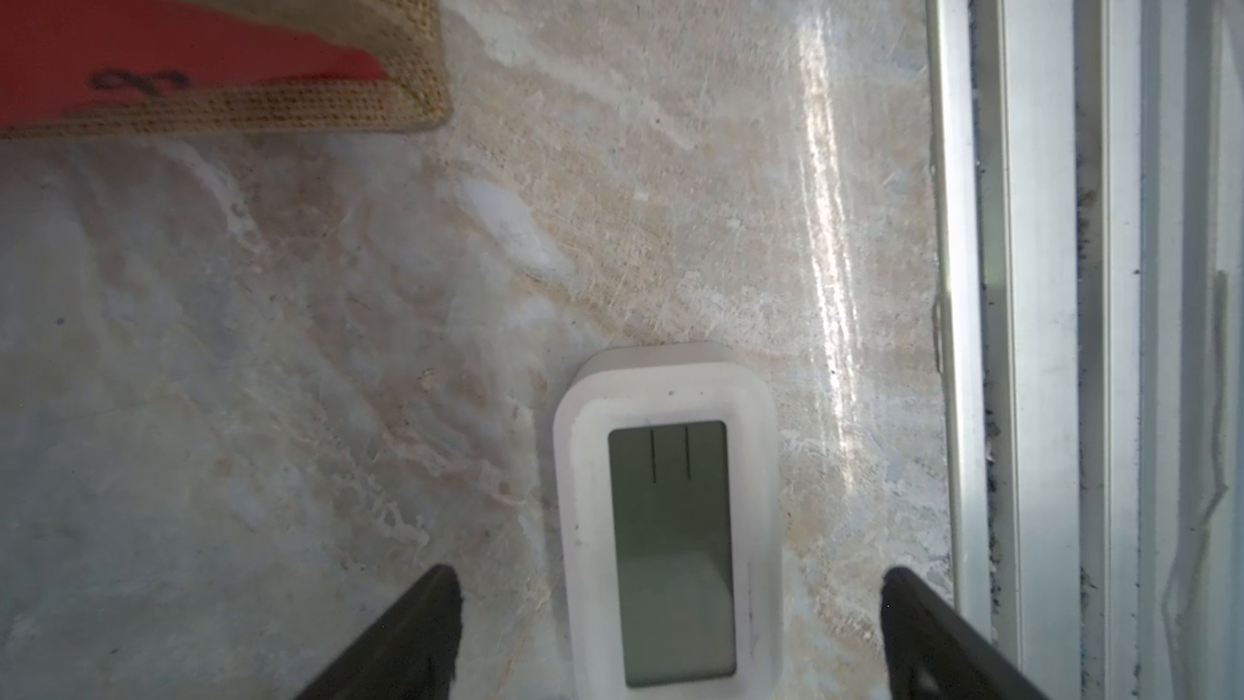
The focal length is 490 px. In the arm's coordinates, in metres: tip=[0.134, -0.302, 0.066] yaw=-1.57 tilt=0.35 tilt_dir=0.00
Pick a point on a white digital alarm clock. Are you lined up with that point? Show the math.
White digital alarm clock: at (667, 536)
Where the gripper would land: (682, 520)
Error right in the picture ≈ -0.004 m
Error up in the picture ≈ -0.004 m
Picture right, in the arm's axes = (cos(yaw), sin(yaw)) = (cos(-1.57), sin(-1.57)) = (0.001, -1.000)
Picture up, in the arm's axes = (-sin(yaw), cos(yaw)) = (1.000, 0.001)
Move = error right · picture right + error up · picture up = -0.004 · (0.001, -1.000) + (-0.004) · (1.000, 0.001) = (-0.004, 0.004) m
New position = tip + move = (0.134, -0.302) + (-0.004, 0.004) = (0.130, -0.298) m
Length of the move = √((-0.004)² + 0.004²) = 0.006 m
Lined up (within 0.02 m)? 0.006 < 0.02, so yes
